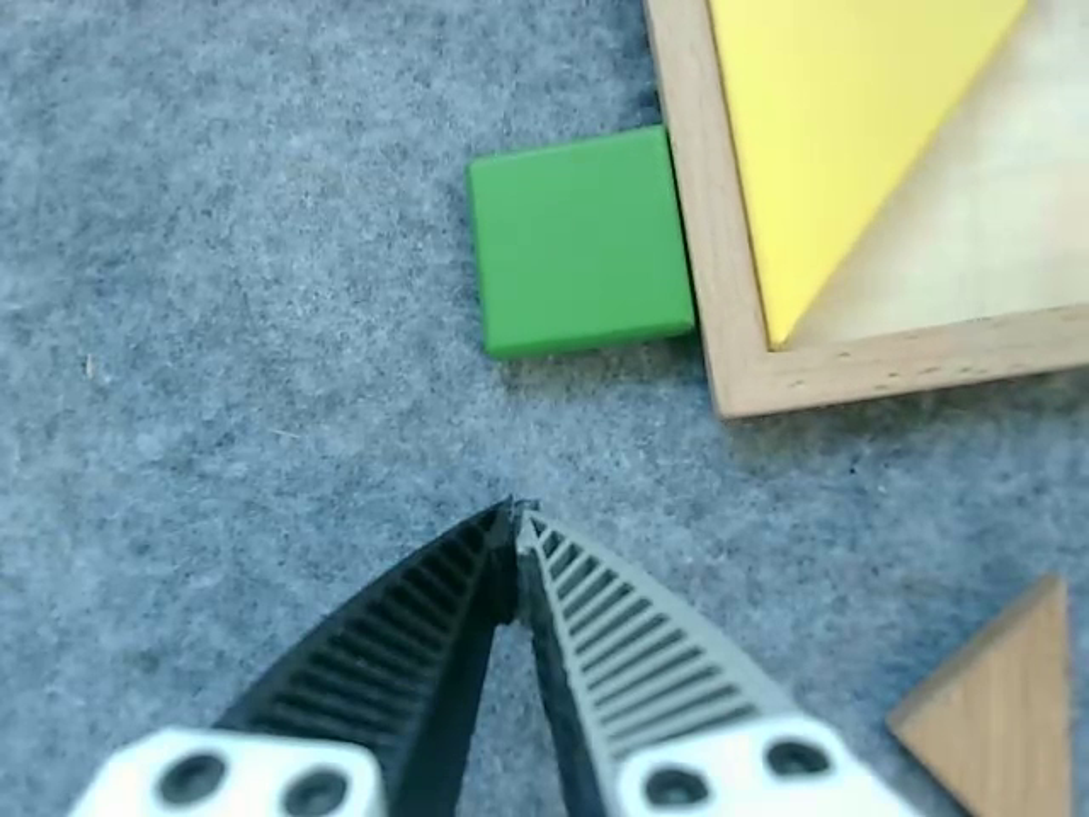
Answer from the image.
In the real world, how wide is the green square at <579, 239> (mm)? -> Best guess: 33 millimetres.
